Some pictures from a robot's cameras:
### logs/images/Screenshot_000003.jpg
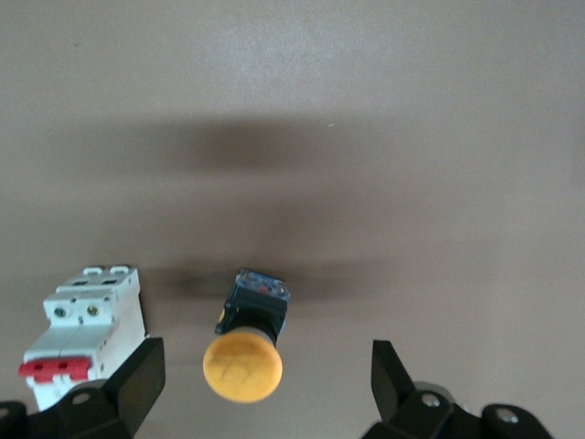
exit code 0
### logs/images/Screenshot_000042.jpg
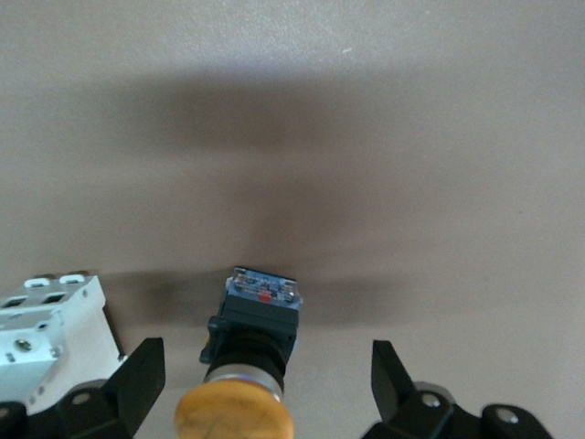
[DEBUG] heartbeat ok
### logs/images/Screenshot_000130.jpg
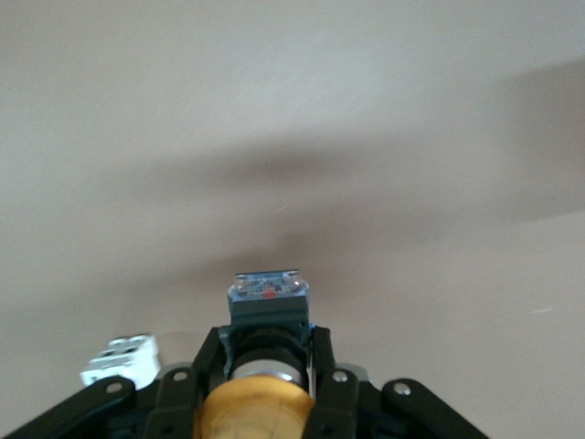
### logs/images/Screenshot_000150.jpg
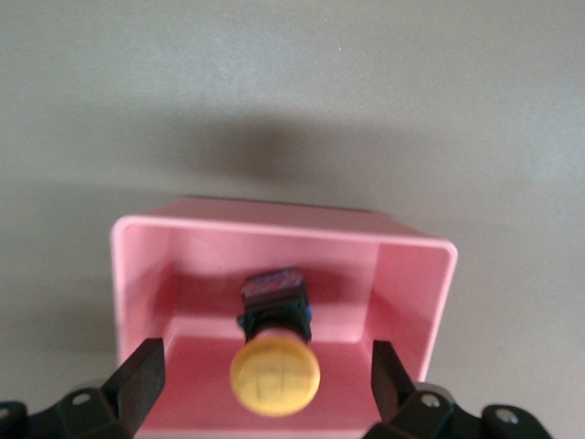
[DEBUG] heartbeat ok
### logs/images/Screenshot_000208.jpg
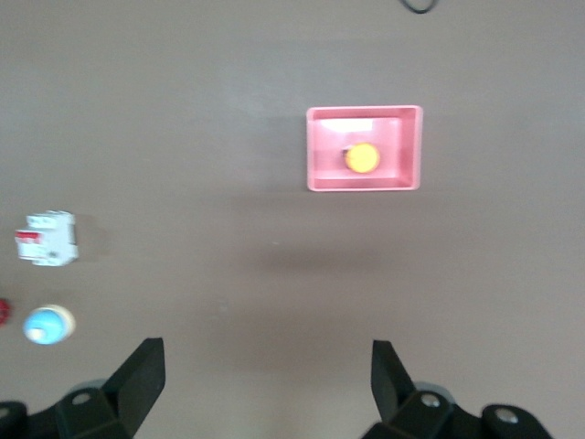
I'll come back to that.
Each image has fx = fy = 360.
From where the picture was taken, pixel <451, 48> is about 50.0 centimeters away.
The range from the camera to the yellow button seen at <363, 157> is 44.7 centimeters.
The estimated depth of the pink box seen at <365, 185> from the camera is 52.4 centimeters.
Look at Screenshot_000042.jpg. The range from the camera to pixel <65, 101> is 14.2 centimeters.
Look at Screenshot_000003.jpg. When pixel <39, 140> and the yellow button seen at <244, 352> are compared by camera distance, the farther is pixel <39, 140>.
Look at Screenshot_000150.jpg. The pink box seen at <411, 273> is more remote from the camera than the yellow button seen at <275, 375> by 3.9 centimeters.
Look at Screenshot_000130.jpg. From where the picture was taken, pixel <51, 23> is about 23.7 centimeters away.
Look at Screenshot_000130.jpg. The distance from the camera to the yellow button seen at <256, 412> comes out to 10.6 centimeters.
